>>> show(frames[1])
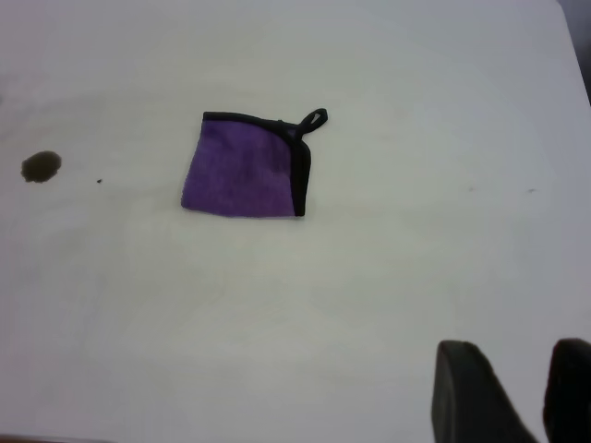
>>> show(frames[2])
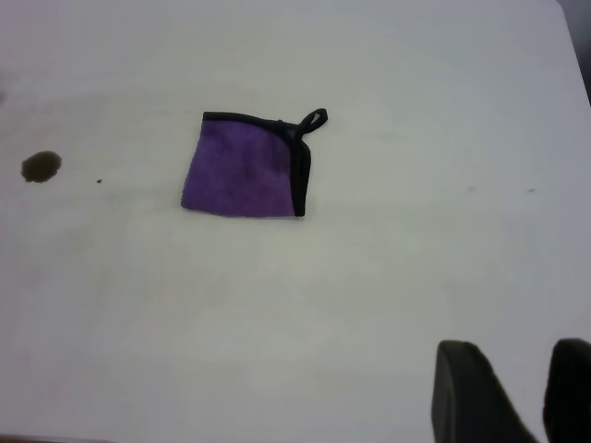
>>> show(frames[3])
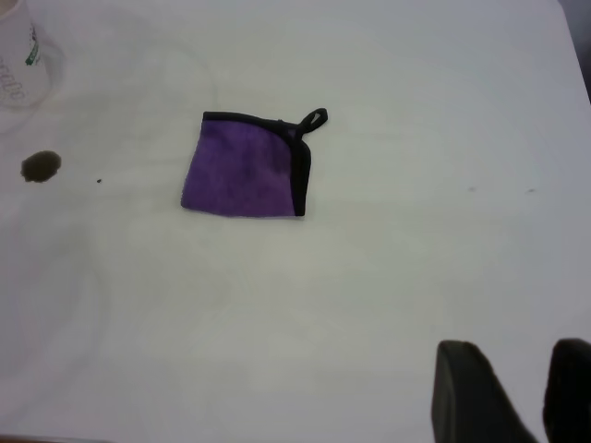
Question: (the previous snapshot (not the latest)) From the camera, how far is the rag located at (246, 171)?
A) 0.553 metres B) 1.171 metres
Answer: A

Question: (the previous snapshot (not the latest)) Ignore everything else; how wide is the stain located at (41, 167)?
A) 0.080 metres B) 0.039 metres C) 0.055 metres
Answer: B

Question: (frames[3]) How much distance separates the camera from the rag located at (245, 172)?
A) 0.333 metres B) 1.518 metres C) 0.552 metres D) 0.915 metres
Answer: C

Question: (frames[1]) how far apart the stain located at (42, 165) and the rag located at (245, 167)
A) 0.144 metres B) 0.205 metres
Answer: B

